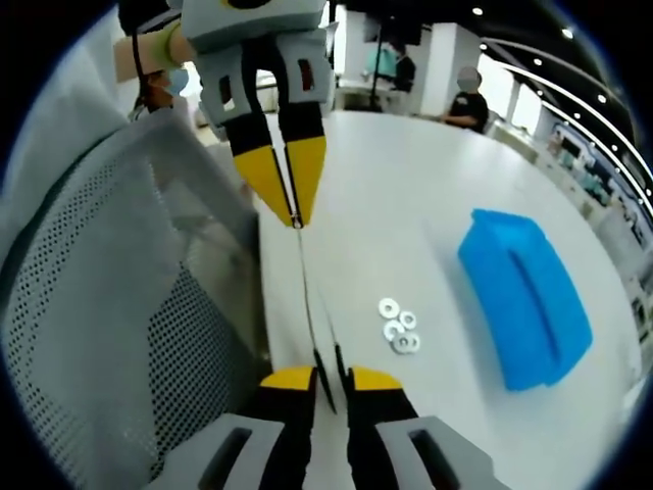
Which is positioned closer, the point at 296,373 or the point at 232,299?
the point at 296,373

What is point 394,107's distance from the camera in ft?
5.824

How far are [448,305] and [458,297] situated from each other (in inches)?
0.66

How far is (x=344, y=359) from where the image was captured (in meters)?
0.140

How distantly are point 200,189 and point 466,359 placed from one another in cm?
27.5

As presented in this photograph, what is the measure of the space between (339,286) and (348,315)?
1.08 inches

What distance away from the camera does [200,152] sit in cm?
15.3

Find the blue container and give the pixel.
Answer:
[525,297]

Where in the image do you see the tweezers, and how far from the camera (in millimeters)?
(307,296), 170 millimeters

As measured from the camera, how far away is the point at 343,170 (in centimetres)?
30.2

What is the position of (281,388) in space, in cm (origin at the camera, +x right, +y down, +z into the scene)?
(-2.0, 5.2, 7.7)

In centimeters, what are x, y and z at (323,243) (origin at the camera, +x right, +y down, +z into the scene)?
(-0.5, -1.7, 20.7)

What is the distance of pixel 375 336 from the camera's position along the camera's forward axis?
0.152 metres

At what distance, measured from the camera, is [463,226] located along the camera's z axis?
24.0 centimetres

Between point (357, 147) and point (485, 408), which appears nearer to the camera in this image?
point (485, 408)

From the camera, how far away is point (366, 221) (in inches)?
9.08

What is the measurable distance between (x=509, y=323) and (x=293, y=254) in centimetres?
20.0

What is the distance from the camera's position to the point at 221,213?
19.8 cm

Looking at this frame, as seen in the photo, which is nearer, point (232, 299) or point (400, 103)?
point (232, 299)
